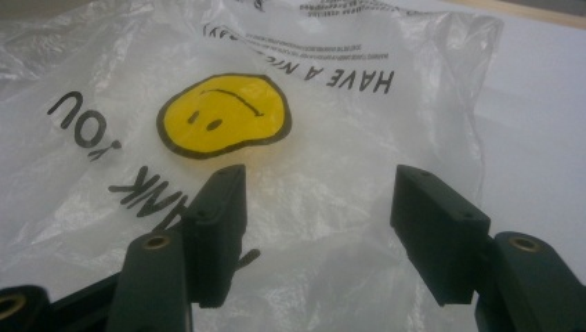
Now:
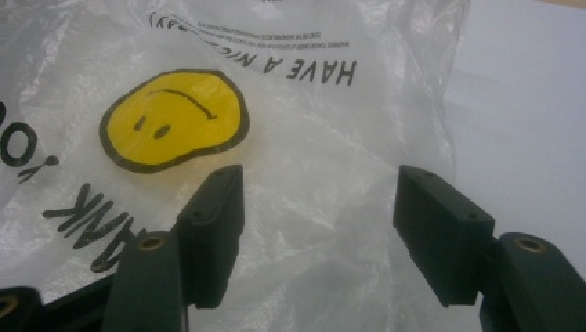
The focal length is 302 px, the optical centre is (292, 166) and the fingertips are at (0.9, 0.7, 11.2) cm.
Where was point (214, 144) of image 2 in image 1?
[262, 137]
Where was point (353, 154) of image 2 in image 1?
[386, 154]
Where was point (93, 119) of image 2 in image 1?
[151, 112]
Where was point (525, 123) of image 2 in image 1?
[554, 139]
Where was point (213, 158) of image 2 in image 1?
[261, 149]
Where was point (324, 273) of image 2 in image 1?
[358, 253]
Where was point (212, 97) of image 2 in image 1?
[259, 98]
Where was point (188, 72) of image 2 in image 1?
[237, 76]
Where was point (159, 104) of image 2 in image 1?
[211, 101]
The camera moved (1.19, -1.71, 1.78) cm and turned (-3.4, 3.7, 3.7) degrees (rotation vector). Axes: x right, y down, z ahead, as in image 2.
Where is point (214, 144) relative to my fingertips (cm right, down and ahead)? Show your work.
In image 1: (262, 137)
Lens distortion: small
With the camera's turn undone = (262, 137) rotated by (3.4, -3.7, -3.7) degrees = (239, 121)
Shift in x = 239 - 214 = 25 px
Pixels from centre = 239 - 292 = -53 px
Depth = (focal length * move right - pixels from centre * move ahead) / shift = (302 * 1.19 - (-53) * 1.78) / 25 = (359.38 - (-94.34)) / 25 = 453.72 / 25 = 18.1 cm
Right of the camera = (x - centre x) * depth / focal length = (214 - 292) * 18.1 / 302 = -4.7 cm
Down from the camera = (y - centre y) * depth / focal length = (144 - 166) * 18.1 / 302 = -1.3 cm
From the fingertips = (right, down, depth) - fingertips = (-4.7, -1.3, 18.1) - (0.9, 0.7, 11.2) = (-5.6, -2.0, 6.9) cm
If I closed now, would that point be between the fingertips? no
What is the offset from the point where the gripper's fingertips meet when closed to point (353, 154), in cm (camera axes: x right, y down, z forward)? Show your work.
In image 1: (386, 154)
Lens distortion: small
With the camera's turn undone = (386, 154) rotated by (3.4, -3.7, -3.7) degrees = (364, 131)
Shift in y = 131 - 154 = -23 px
Pixels from centre = 131 - 166 = -35 px
Depth = (focal length * move down - pixels from centre * move ahead) / shift = (302 * (-1.71) - (-35) * 1.78) / (-23) = (-516.42 - (-62.3)) / (-23) = -454.12 / (-23) = 19.7 cm
Right of the camera = (x - centre x) * depth / focal length = (353 - 292) * 19.7 / 302 = 4.0 cm
Down from the camera = (y - centre y) * depth / focal length = (154 - 166) * 19.7 / 302 = -0.8 cm
From the fingertips = (right, down, depth) - fingertips = (4.0, -0.8, 19.7) - (0.9, 0.7, 11.2) = (3.1, -1.5, 8.5) cm
If I closed now, would that point be between the fingertips? no
